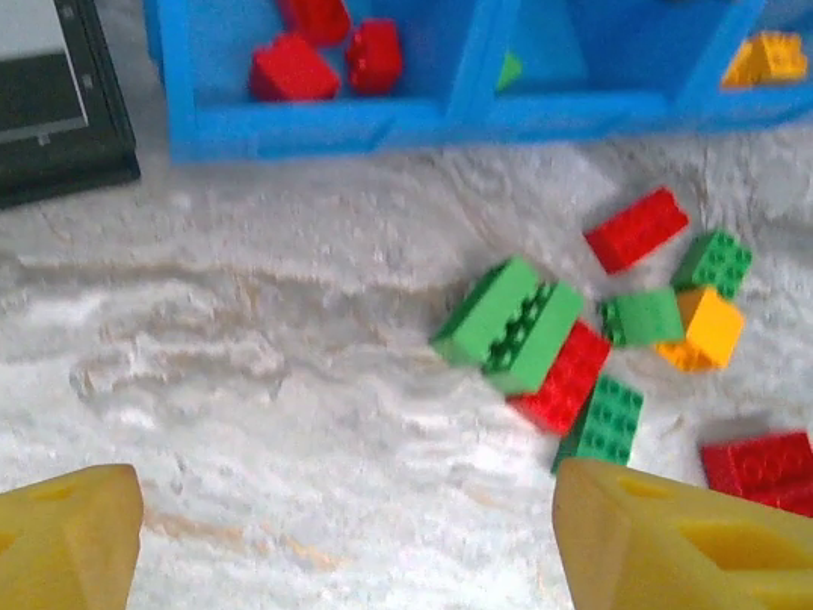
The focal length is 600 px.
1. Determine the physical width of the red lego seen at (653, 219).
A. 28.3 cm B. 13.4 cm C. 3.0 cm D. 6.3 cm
C
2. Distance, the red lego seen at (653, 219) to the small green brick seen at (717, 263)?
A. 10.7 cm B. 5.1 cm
B
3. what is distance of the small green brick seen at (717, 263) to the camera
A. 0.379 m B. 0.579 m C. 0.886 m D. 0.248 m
A
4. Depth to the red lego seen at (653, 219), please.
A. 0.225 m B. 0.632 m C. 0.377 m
C
